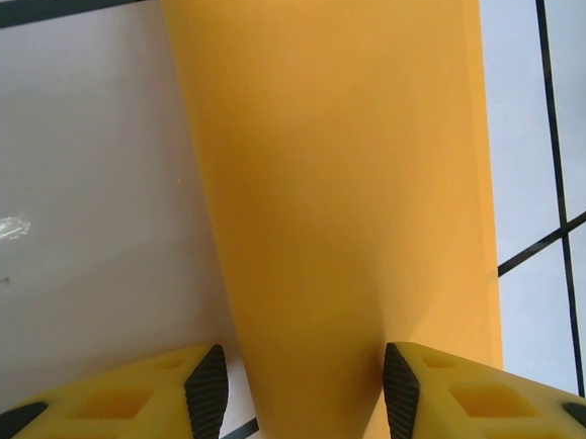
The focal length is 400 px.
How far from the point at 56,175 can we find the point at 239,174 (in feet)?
0.11

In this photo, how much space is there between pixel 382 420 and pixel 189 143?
0.09 meters

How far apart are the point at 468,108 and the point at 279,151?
5.9cm

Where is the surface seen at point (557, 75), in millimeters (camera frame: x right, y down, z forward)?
(86, -47, 127)

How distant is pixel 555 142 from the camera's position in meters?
0.13

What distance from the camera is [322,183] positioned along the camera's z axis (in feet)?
0.30

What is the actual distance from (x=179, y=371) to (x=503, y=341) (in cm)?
11.3

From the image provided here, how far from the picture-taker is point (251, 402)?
9.9 cm

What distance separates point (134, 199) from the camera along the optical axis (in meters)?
0.08

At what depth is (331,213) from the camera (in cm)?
9.3

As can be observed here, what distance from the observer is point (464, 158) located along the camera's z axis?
111 millimetres

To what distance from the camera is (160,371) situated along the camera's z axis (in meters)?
0.07

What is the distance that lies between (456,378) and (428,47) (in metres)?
0.08

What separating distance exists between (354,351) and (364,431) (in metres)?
0.03

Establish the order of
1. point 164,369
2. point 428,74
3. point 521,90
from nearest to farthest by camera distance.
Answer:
point 164,369 → point 428,74 → point 521,90

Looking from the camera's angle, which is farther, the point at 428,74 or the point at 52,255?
the point at 428,74

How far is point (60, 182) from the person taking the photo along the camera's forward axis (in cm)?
7.4

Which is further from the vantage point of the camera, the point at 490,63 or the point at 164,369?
the point at 490,63

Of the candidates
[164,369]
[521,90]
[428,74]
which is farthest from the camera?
[521,90]

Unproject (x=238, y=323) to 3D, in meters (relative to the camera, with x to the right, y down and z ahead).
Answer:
(-0.013, 0.024, 0.093)

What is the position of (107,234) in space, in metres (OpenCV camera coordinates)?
(-0.037, 0.003, 0.079)

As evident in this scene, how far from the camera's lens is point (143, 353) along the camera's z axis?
86 millimetres
